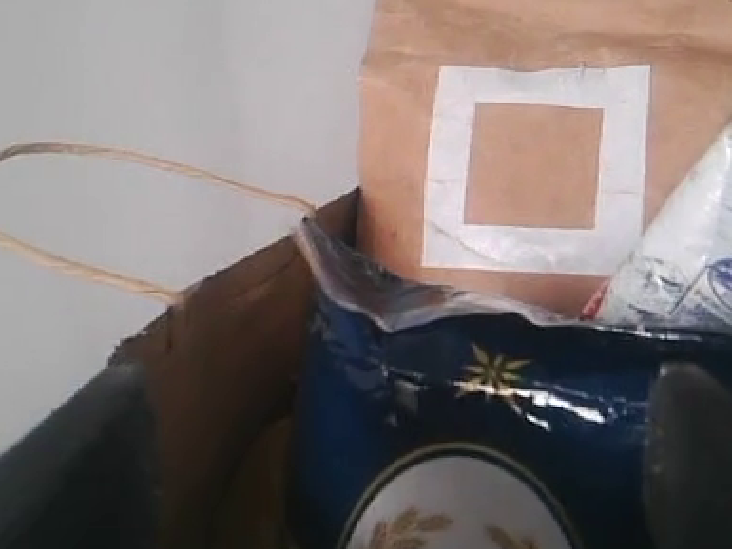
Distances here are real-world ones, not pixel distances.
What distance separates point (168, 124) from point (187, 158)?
24 millimetres

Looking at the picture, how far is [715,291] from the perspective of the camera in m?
0.197

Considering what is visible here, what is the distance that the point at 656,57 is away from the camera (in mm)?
277

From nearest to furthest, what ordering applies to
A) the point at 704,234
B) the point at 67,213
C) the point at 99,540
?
the point at 99,540 < the point at 704,234 < the point at 67,213

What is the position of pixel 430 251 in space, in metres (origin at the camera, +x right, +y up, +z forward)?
(0.020, 0.007, 0.289)

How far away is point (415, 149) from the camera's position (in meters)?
0.295

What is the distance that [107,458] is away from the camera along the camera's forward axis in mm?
102

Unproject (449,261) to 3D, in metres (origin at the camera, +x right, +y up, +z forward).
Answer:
(0.025, 0.004, 0.285)

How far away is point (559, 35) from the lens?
29.1cm

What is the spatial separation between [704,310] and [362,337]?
0.244 ft

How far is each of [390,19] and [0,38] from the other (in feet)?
0.660

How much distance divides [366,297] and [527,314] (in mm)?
32

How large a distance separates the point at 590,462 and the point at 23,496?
101 millimetres

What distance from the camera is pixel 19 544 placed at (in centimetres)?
8.2

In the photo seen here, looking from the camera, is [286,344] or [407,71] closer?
[286,344]

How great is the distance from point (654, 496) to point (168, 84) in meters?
0.424

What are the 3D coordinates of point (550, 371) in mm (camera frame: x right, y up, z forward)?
(32, -17, 165)

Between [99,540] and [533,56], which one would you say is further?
[533,56]

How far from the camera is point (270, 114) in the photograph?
1.831 ft

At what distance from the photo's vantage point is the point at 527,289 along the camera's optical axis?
10.79 inches

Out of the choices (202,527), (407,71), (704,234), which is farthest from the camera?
(407,71)

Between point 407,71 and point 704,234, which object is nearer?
point 704,234

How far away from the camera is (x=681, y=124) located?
26.7 centimetres
